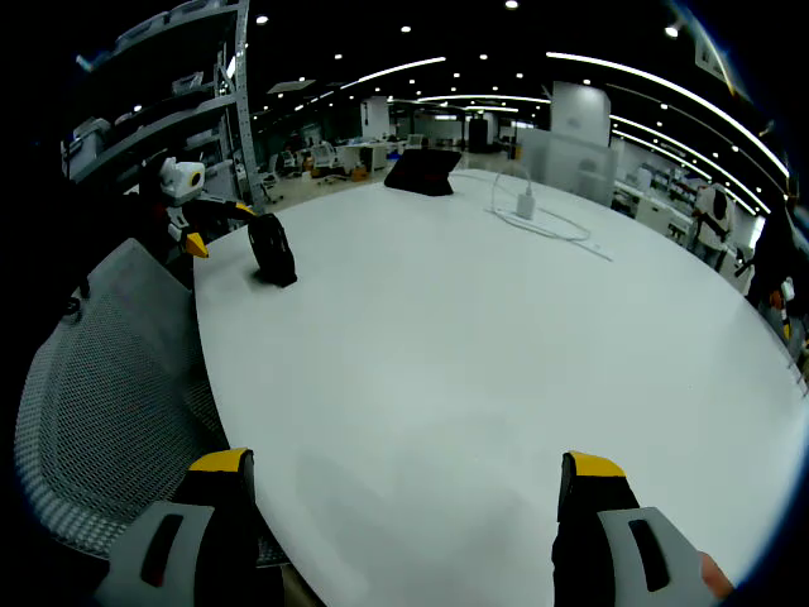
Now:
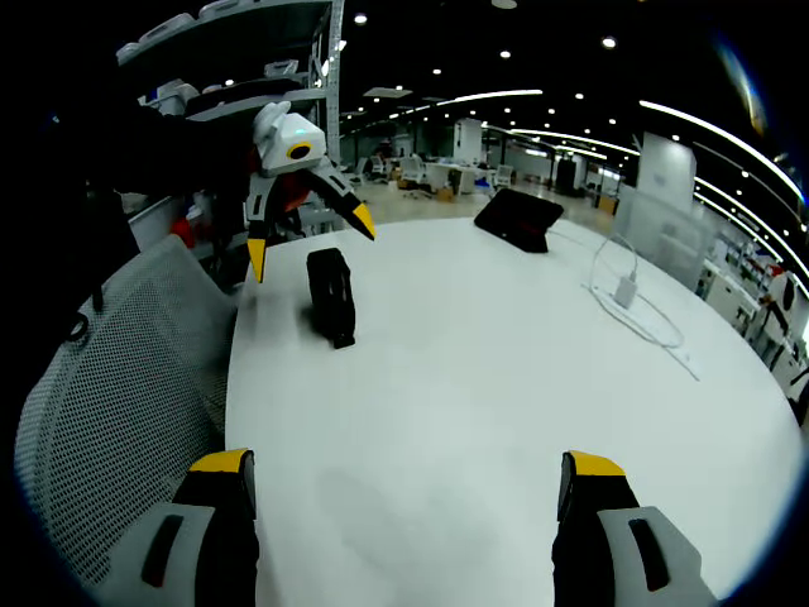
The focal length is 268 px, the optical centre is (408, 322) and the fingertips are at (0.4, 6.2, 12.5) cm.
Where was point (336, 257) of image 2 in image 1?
[272, 218]
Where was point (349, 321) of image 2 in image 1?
[289, 264]
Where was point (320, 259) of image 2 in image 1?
[259, 223]
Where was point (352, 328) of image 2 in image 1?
[293, 269]
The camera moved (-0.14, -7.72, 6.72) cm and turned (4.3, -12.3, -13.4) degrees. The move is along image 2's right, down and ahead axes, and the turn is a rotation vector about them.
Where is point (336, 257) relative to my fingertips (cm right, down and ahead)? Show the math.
Same point in image 1: (272, 218)
Lens distortion: too large to triangulate
Depth by eye: about 30.2 cm
Right of the camera: about -8.4 cm
Down from the camera: about -7.7 cm
Offset = (right, down, depth) - fingertips = (-8.4, -7.7, 30.2) - (0.4, 6.2, 12.5) = (-8.8, -13.9, 17.7) cm
Is that point where the fingertips would close? no
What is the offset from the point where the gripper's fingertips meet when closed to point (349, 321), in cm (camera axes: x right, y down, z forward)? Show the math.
Same point in image 1: (289, 264)
Lens distortion: too large to triangulate
Depth by eye: about 29.2 cm
Right of the camera = (x - centre x) * depth / focal length = (349 - 408) * 29.2 / 268 = -6.4 cm
Down from the camera = (y - centre y) * depth / focal length = (321 - 322) * 29.2 / 268 = -0.1 cm
Offset = (right, down, depth) - fingertips = (-6.4, -0.1, 29.2) - (0.4, 6.2, 12.5) = (-6.8, -6.3, 16.7) cm
Is that point where the fingertips would close? no
